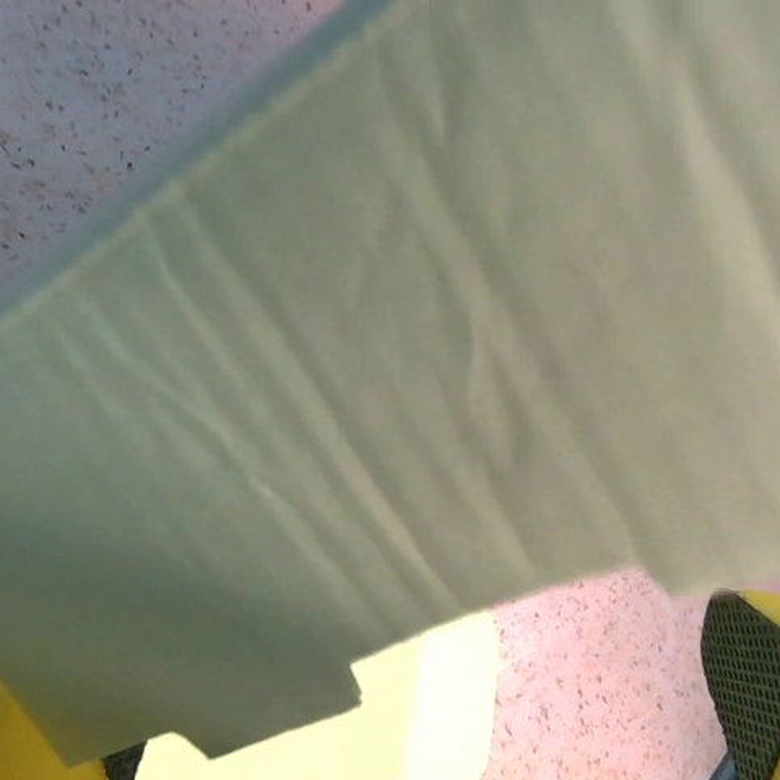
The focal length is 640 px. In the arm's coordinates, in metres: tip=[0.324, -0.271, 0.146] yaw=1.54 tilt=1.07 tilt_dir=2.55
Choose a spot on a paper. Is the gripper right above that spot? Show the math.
Paper: pixel (527, 296)
Going straight down, the gripper lands at: (124, 622)
Error right in the image ≈ -0.038 m, after correcting for the viewing angle (in raw pixels, the point is right of the landing spot)
Error up in the image ≈ 0.020 m
Image right, in the arm's axes = (cos(yaw), sin(yaw)) = (cos(1.54), sin(1.54)) = (0.031, 1.000)
Image up, in the arm's axes = (-sin(yaw), cos(yaw)) = (-1.000, 0.031)
Move = error right * image right + error up * image up = -0.038 * (0.031, 1.000) + 0.020 * (-1.000, 0.031) = (-0.021, -0.037) m
New position = tip + move = (0.324, -0.271) + (-0.021, -0.037) = (0.303, -0.308) m
Distance to move = sqrt((-0.021)^2 + (-0.037)^2) = 0.043 m
Lined up (within 0.02 m)? 0.043 >= 0.02, so no
